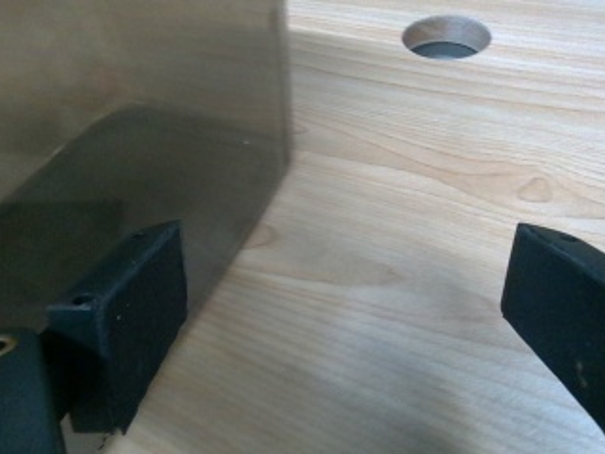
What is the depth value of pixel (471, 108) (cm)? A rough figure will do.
20 cm.
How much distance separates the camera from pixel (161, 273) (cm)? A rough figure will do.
8 cm.
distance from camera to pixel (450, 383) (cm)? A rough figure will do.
12 cm.
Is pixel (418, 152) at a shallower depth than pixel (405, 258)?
No.
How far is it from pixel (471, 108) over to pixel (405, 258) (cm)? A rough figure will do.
9 cm.
